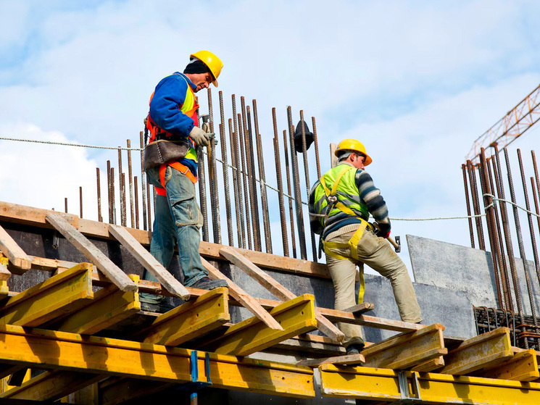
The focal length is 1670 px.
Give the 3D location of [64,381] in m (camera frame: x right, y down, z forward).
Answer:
(-1.59, 1.39, 12.95)

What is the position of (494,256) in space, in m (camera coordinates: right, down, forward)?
(2.89, 0.70, 21.50)

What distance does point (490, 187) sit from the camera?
23515mm

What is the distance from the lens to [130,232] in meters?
15.0

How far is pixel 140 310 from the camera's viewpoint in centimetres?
1180

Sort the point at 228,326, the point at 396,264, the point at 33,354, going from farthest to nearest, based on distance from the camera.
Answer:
the point at 396,264 > the point at 228,326 > the point at 33,354

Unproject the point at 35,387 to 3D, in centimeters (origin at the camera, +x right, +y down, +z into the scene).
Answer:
(-192, 151, 1365)

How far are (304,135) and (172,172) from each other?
234 inches

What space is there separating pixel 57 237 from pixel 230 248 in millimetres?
2234

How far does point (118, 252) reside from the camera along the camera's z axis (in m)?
15.0

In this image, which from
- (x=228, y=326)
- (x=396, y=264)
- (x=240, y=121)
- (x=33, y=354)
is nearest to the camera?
(x=33, y=354)

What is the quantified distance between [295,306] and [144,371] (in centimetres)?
126

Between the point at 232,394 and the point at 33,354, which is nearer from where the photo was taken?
the point at 33,354

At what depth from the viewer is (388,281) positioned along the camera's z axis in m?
18.3

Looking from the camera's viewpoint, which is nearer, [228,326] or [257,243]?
[228,326]

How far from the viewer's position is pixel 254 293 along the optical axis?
16.3m

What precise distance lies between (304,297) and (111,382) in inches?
113

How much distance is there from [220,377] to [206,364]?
0.18 meters

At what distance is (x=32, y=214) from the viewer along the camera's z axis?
13868mm

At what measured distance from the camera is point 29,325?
1115 centimetres

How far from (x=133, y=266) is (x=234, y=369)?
2377mm

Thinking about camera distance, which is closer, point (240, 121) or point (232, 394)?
point (232, 394)

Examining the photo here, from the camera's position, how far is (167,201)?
47.5 feet
